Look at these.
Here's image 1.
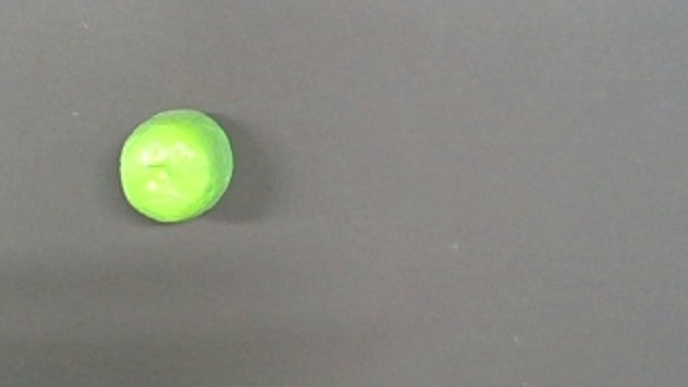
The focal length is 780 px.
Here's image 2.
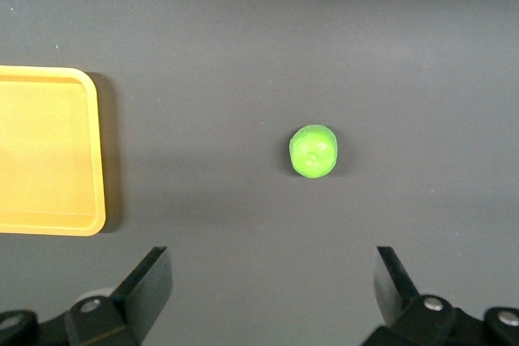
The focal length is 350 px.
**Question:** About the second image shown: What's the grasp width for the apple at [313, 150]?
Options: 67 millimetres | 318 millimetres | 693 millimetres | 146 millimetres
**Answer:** 67 millimetres

